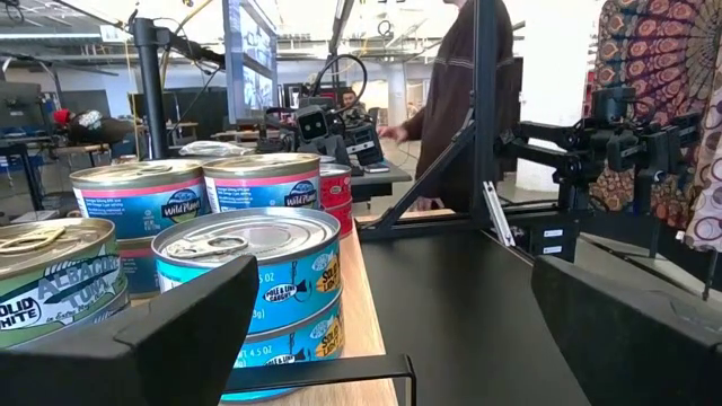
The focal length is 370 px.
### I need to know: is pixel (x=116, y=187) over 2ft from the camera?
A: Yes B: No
B

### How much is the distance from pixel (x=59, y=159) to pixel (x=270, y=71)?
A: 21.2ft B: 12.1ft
B

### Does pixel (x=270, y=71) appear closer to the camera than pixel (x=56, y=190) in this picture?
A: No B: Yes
B

